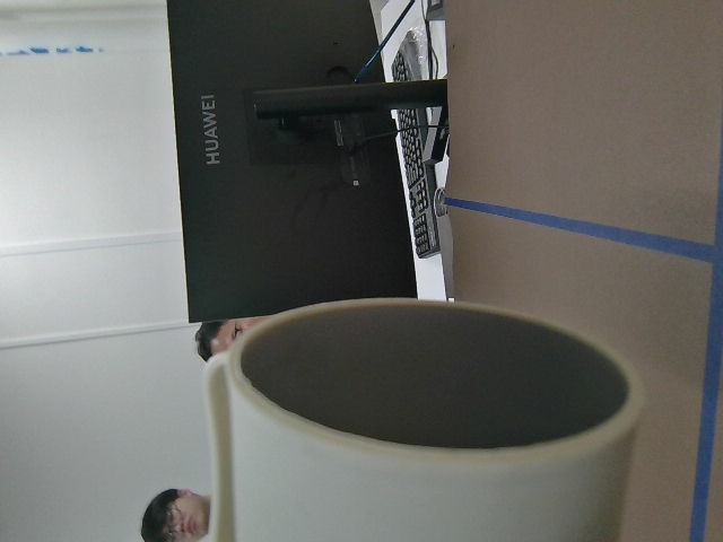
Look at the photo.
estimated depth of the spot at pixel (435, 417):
13 centimeters.
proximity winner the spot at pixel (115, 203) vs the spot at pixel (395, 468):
The spot at pixel (395, 468).
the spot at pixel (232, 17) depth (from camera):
79 centimeters.
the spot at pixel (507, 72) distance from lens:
49 centimeters.
